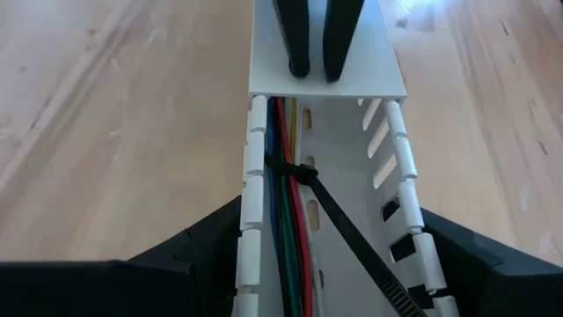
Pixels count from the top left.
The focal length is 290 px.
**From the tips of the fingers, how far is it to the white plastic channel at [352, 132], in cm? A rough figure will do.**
My estimate: 5 centimeters.

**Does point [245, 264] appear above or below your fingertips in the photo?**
In the photo, point [245, 264] is below the fingertips.

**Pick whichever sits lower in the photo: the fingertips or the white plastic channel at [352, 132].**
The fingertips are lower in the photo.

